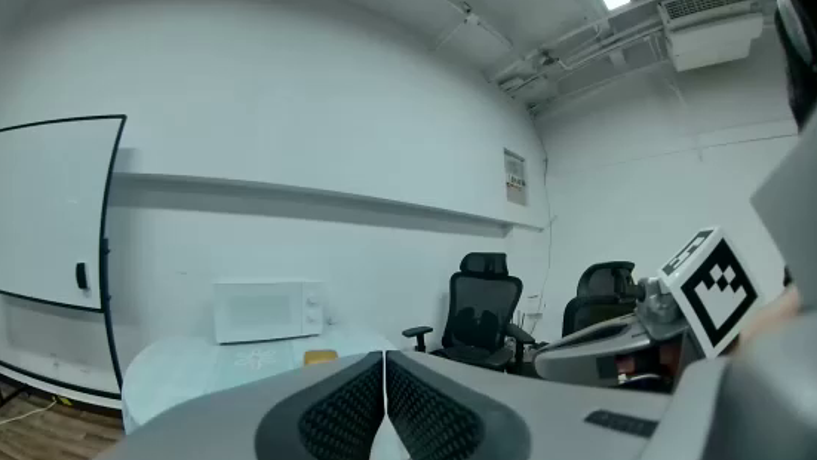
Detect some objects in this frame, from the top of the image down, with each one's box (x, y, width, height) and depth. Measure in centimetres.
1. black office chair: [402, 254, 135, 117]; 137.6 cm
2. white microwave: [214, 279, 109, 65]; 79.2 cm
3. yellow object: [304, 350, 34, 15]; 72.1 cm

